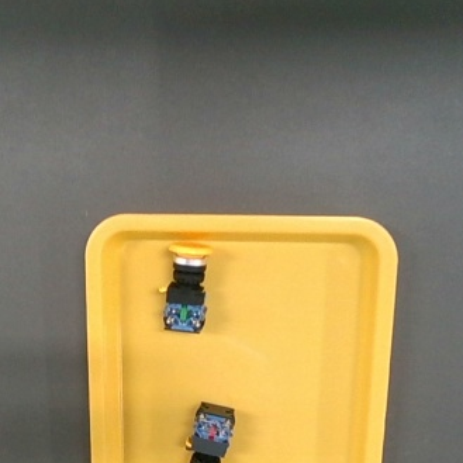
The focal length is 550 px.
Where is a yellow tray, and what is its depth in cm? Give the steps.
Pixel: (292, 351)
Endpoints: (91, 391), (386, 396)
Span in pixels = √((386 − 91)² + (396 − 391)²) = 295 px
Actual span ≈ 26.4 cm
Distance = focal length × actual span ÷ span in pixels = 550 × 26.4 ÷ 295 = 49.2 cm
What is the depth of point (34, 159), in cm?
50.3
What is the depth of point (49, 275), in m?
0.522
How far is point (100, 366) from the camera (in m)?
0.501
